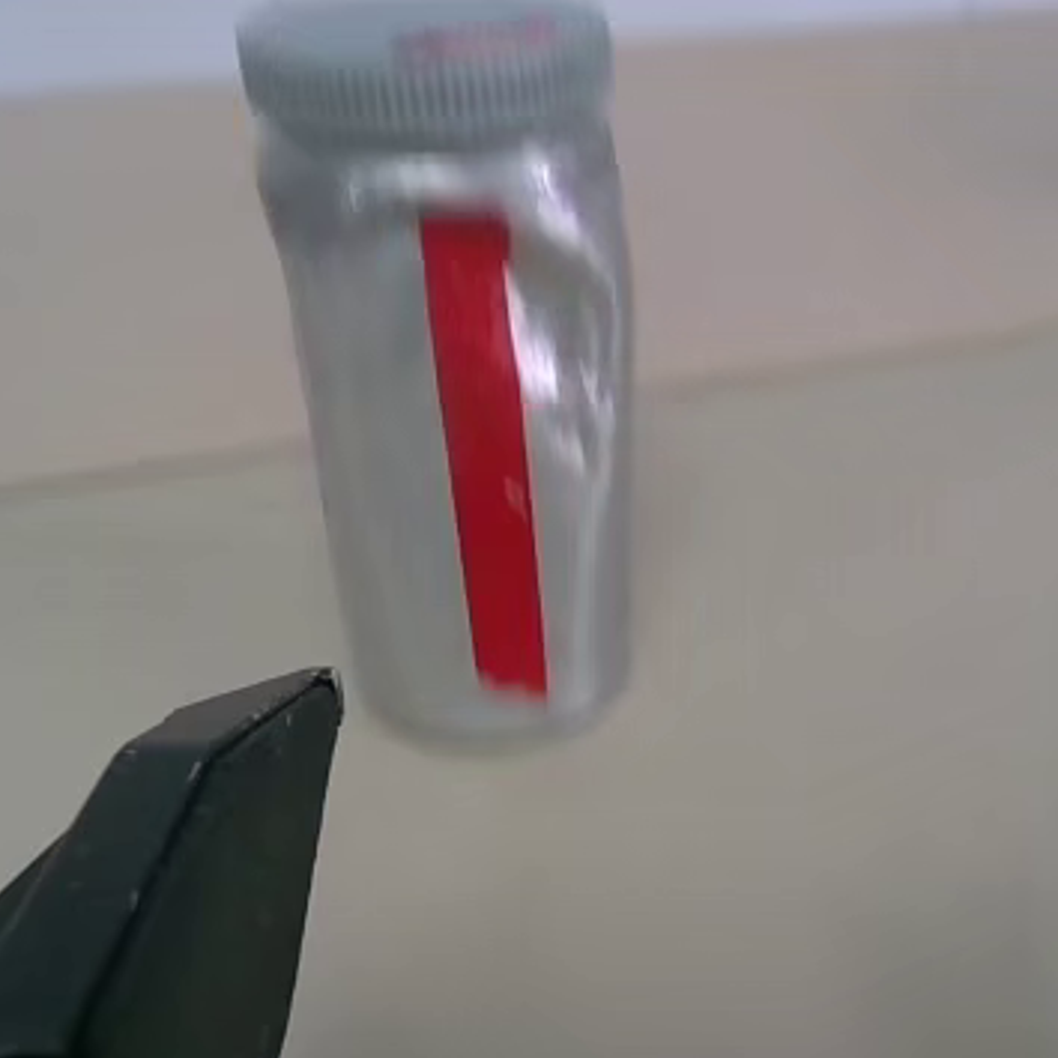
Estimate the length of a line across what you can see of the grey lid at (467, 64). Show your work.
Real size: about 5.1 cm
Edges: (244, 80), (608, 54)
Size in pixels = sqrt((608 - 244)^2 + (80 - 54)^2) = 365 px
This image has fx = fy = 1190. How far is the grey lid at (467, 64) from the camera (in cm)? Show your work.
Distance from the camera = focal length * real size / size in pixels = 1190 * 5.1 / 365 = 16.6 cm
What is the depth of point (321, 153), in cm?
16.0
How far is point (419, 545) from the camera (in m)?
0.195
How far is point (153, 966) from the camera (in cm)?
6.4
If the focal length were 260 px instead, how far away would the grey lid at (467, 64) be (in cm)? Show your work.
Distance from the camera = focal length * real size / size in pixels = 260 * 5.1 / 365 = 3.6 cm
